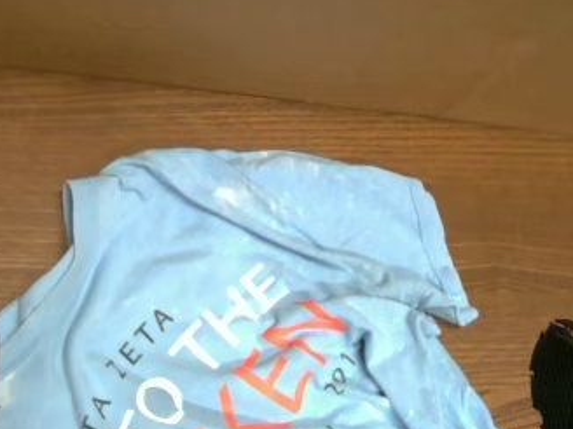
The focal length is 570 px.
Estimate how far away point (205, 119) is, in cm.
49.5
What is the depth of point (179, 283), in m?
0.416
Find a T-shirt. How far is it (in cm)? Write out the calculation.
Position in the image: (222, 328)
Edge pixels: (16, 300), (467, 300)
Span in the image = 467 − 16 = 451 px
True span ≈ 35.2 cm
Distance = focal length × true span / span in the image = 570 × 35.2 / 451 = 44.5 cm
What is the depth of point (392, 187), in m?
0.510
